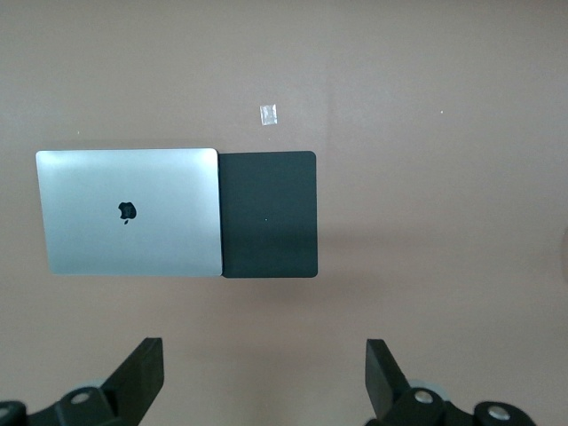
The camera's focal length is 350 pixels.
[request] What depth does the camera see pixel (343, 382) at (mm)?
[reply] 605 millimetres
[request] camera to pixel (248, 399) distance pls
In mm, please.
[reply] 622 millimetres
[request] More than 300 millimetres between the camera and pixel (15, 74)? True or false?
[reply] true
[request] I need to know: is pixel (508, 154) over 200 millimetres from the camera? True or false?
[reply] true
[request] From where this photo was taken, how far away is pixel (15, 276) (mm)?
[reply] 605 millimetres
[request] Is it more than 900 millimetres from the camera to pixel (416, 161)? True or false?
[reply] false
